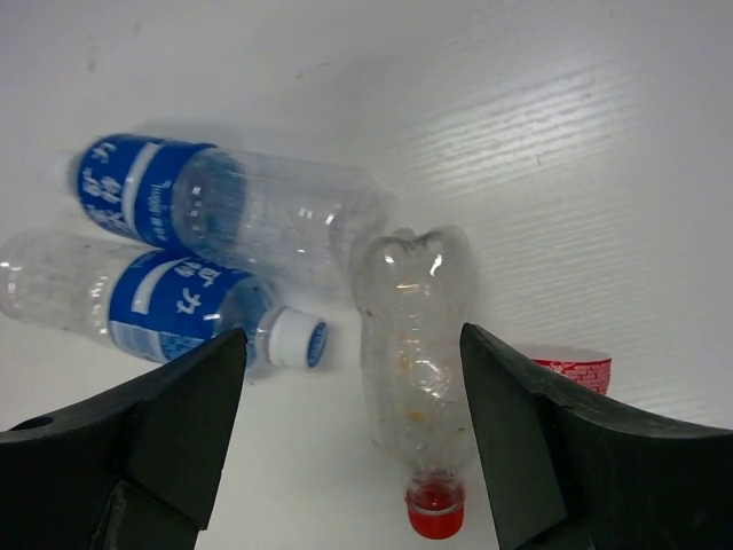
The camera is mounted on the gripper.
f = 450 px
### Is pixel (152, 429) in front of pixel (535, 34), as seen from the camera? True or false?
true

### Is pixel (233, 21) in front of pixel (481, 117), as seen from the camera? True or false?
false

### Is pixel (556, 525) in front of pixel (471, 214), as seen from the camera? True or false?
true

